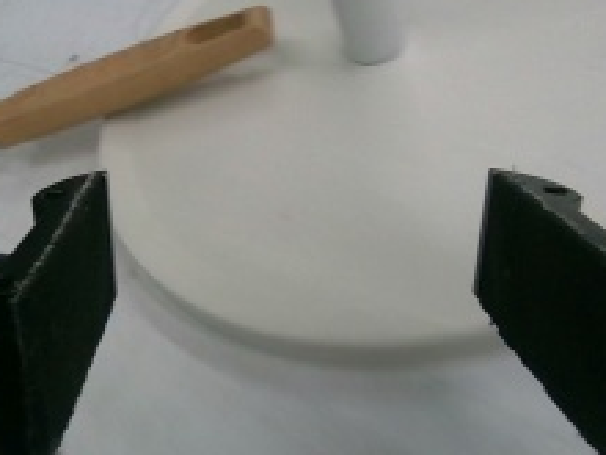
The surface at (601, 194) — depth?
~143mm.
Ranking the surface at (243, 144) and the surface at (450, 158) by distance from the camera, which comes out farther?
The surface at (243, 144).
Camera distance of the surface at (436, 1)?
~197mm.
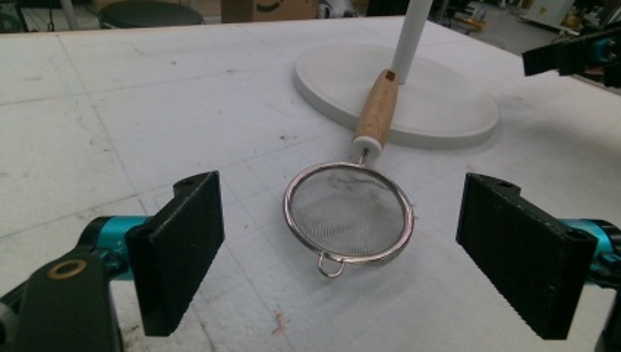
The surface at (50, 126) — depth?
~207mm.
Ranking the surface at (296, 298) and the surface at (527, 153) by distance from the camera, which comes out farther?
The surface at (527, 153).
Camera distance of the surface at (503, 207)?
~82mm.
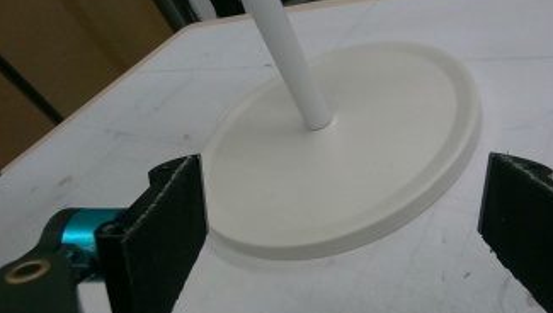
The surface at (438, 38) — depth?
~294mm.
Ranking the surface at (487, 114) and the surface at (148, 104) by distance from the camera, which comes out farther?
The surface at (148, 104).
Camera distance of the surface at (142, 70)?
~614mm.
